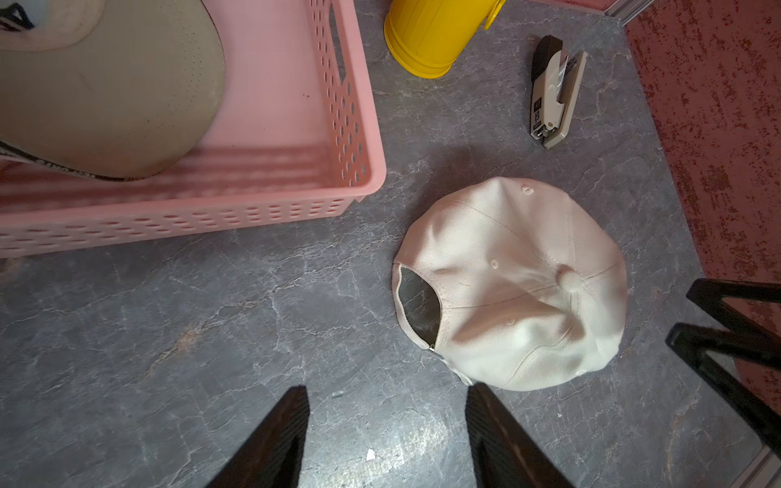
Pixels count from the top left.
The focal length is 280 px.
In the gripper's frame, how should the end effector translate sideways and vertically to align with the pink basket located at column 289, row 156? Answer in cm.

left 8.9 and up 4.0

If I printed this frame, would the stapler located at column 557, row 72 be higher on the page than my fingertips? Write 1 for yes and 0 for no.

1

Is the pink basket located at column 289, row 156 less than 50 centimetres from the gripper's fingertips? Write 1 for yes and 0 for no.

1

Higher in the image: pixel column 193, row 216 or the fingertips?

pixel column 193, row 216

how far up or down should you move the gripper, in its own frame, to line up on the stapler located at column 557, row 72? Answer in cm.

up 11.3

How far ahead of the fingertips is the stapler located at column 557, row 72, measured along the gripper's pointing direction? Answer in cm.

36.6

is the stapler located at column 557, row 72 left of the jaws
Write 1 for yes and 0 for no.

0

